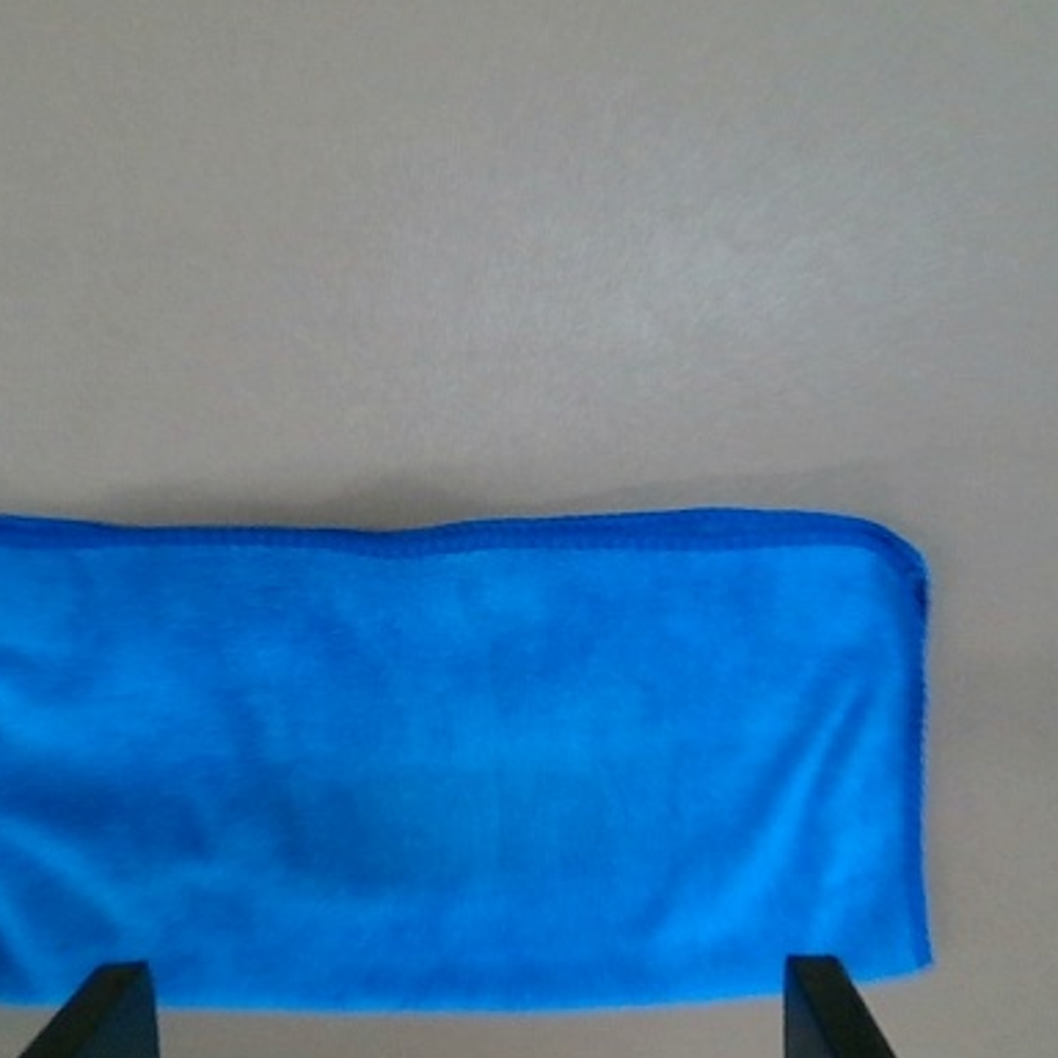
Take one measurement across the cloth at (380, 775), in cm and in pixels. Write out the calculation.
True size ~ 14.7 cm
Opposite edges: (374, 1009), (388, 532)
Size in pixels = sqrt((388 - 374)**2 + (1009 - 532)**2) = 477 px
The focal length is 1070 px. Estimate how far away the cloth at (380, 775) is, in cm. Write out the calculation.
Distance from the camera = focal length * true size / size in pixels = 1070 * 14.7 / 477 = 33.0 cm
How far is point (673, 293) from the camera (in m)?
0.297
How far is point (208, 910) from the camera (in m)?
0.318
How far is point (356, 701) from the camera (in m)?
0.310
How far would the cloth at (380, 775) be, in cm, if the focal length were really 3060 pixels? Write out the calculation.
Distance from the camera = focal length * true size / size in pixels = 3060 * 14.7 / 477 = 94.3 cm
